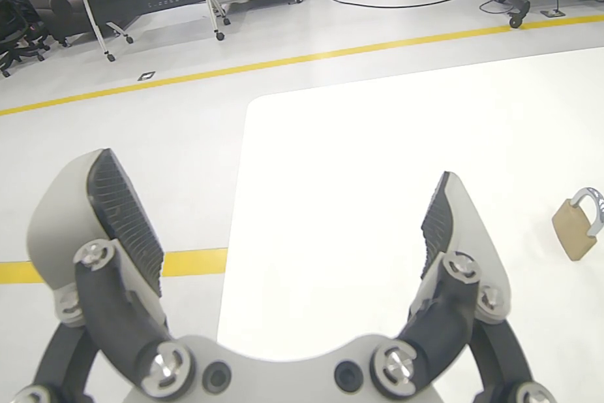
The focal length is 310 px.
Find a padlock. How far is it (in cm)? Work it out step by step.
Pixel: (574, 232)
Edge pixels: (562, 204), (595, 235)
Apparent size = √((595 − 562)² + (235 − 204)²) = 45 px
Physical size ≈ 3.7 cm
Distance from the camera = focal length × physical size / apparent size = 310 × 3.7 / 45 = 25.5 cm
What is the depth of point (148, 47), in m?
2.868
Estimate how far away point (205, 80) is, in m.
2.161
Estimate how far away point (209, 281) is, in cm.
108.5
